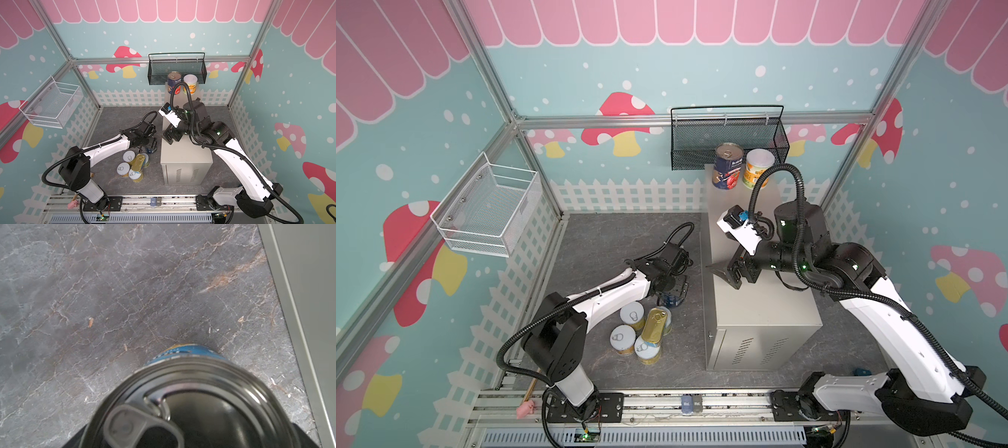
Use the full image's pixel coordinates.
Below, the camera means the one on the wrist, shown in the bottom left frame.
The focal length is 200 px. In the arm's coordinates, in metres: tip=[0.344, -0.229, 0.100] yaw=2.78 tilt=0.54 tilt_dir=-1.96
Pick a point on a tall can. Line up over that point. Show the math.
Tall can: at (190, 428)
Going straight down, the gripper lands at: (187, 437)
Offset right in the image ≈ 0.001 m
Offset up in the image ≈ 0.010 m
Image right, in the arm's axes = (cos(yaw), sin(yaw)) = (cos(2.78), sin(2.78)) = (-0.935, 0.354)
Image up, in the arm's axes = (-sin(yaw), cos(yaw)) = (-0.354, -0.935)
Move = offset right × image right + offset up × image up = 0.001 × (-0.935, 0.354) + 0.010 × (-0.354, -0.935) = (-0.004, -0.009) m
Goal = tip + move = (0.344, -0.229) + (-0.004, -0.009) = (0.340, -0.238) m
Length of the move = √((-0.004)² + (-0.009)²) = 0.010 m
Lined up before the move (within 0.02 m)? 0.010 < 0.02, so yes
